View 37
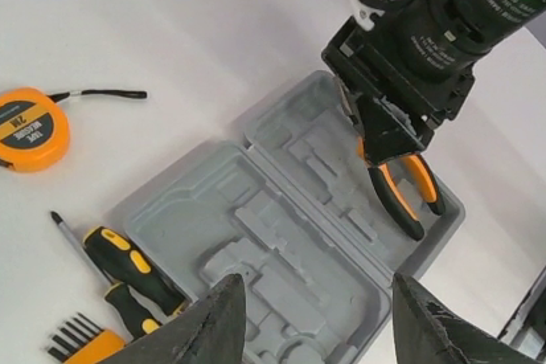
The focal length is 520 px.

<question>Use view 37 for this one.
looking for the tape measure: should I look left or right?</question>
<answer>Left.</answer>
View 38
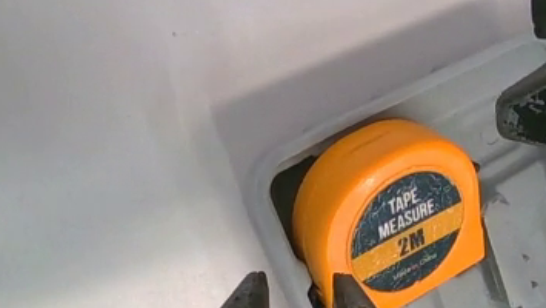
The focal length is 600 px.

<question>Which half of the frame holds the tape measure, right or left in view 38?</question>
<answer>Right.</answer>
